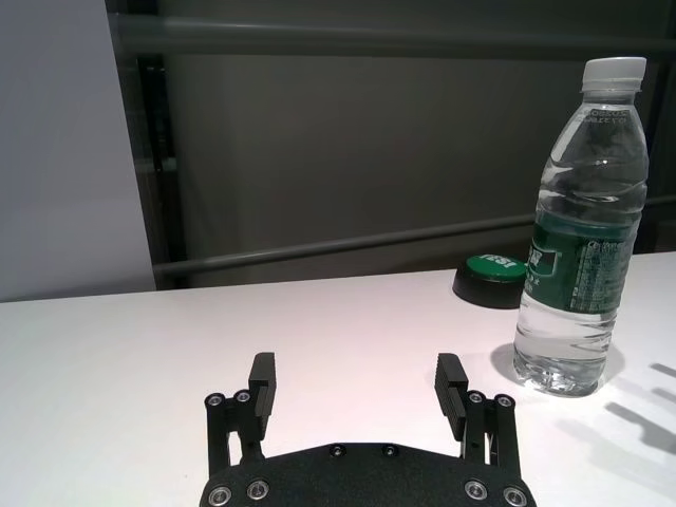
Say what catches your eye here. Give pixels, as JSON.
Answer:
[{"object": "tall clear bottle", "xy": [578, 265]}]

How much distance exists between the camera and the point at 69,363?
35.4 cm

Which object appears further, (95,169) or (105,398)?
(95,169)

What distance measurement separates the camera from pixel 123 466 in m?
0.249

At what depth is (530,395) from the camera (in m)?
0.304

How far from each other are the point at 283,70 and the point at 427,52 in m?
0.305

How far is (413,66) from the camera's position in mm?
927

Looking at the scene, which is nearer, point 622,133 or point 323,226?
point 622,133

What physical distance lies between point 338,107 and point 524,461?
2.635 ft

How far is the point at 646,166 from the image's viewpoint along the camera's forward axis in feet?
0.845

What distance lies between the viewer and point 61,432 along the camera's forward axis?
277 mm

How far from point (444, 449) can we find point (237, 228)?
2.467 ft

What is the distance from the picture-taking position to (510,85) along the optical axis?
1.013 metres

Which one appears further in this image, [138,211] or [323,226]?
[323,226]

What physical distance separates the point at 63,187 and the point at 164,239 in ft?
1.309

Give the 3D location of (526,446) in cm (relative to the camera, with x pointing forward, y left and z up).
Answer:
(25.7, -12.0, -12.1)

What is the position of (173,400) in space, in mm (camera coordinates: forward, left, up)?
(306, 119, -110)

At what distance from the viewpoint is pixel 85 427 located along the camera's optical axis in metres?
0.281
